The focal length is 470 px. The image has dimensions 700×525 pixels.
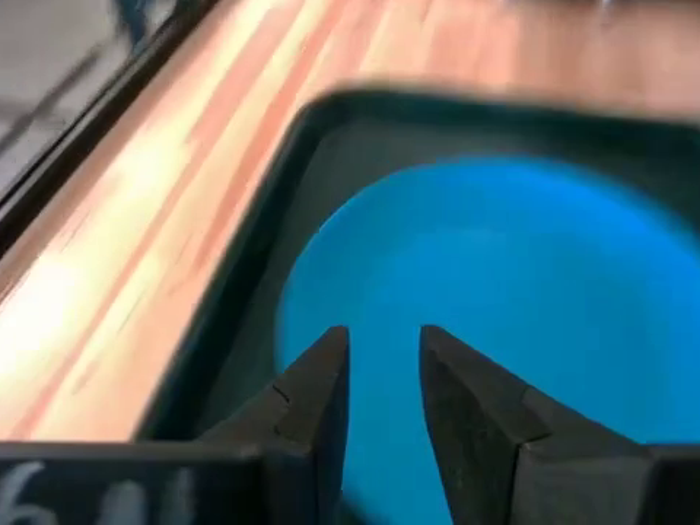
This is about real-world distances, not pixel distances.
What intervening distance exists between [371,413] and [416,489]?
1.62 inches

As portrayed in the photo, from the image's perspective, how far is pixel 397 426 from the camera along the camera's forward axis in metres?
0.23

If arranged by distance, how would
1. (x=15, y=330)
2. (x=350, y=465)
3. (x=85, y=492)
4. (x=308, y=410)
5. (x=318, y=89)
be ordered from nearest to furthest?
(x=85, y=492), (x=308, y=410), (x=350, y=465), (x=15, y=330), (x=318, y=89)

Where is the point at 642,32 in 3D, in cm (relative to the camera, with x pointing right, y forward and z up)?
(28.9, 46.7, 22.7)

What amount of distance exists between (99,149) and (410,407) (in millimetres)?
325

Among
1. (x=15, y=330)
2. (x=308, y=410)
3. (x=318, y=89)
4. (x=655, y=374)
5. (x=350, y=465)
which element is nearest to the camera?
(x=308, y=410)

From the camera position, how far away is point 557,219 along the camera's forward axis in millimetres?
311

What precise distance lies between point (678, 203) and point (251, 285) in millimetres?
301

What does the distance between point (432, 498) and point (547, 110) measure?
298 millimetres

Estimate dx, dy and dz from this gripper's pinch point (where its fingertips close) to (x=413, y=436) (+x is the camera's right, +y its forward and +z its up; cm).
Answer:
(2.2, 12.2, -6.6)

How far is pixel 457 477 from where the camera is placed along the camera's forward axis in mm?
80

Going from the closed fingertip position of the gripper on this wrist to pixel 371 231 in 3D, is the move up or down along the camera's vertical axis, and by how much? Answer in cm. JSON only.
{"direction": "up", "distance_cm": 4.0}

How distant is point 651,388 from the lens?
24.4cm

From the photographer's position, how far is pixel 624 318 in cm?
27.2

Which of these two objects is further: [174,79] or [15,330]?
[174,79]

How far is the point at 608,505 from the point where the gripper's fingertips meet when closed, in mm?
69

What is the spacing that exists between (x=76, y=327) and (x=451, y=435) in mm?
279

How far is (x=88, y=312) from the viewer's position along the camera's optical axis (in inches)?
11.60

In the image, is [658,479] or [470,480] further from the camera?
[470,480]

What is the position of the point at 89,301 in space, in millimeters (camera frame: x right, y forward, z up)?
(-167, 300, -25)

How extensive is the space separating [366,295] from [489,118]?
0.638 feet

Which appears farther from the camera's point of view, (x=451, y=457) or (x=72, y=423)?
(x=72, y=423)

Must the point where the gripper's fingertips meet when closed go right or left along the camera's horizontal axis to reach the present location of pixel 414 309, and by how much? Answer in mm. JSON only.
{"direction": "right", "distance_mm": 29}

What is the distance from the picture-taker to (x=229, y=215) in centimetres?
34.0

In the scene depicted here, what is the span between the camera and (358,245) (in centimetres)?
29.9

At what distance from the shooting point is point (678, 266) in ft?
0.90

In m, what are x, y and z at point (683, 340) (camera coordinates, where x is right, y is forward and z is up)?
(0.179, 0.252, -0.042)
